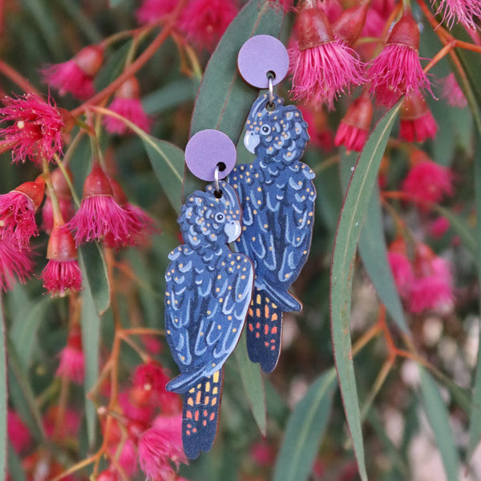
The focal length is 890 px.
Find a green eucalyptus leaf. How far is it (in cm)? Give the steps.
Position in the image: (376, 250)
Edges: (344, 151), (402, 330)
Apparent size = √((402 - 344)² + (330 - 151)²) = 188 px
Physical size ≈ 4.5 cm
Distance = focal length · physical size / apparent size = 890 · 4.5 / 188 = 21.3 cm
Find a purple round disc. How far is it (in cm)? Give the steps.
Position in the image: (263, 60)
Edges: (246, 81), (279, 40)
Apparent size = √((279 - 246)² + (81 - 40)²) = 53 px
Physical size ≈ 1.0 cm
Distance = focal length · physical size / apparent size = 890 · 1.0 / 53 = 16.8 cm
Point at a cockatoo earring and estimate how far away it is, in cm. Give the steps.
Position in the image: (273, 199)
Edges: (268, 35), (273, 367)
Apparent size = √((273 - 268)² + (367 - 35)²) = 332 px
Physical size ≈ 6.5 cm
Distance = focal length · physical size / apparent size = 890 · 6.5 / 332 = 17.4 cm
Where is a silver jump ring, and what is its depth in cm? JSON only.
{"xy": [216, 179], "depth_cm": 17.0}
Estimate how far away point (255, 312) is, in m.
0.176
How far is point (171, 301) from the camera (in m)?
0.169
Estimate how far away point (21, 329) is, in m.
0.256
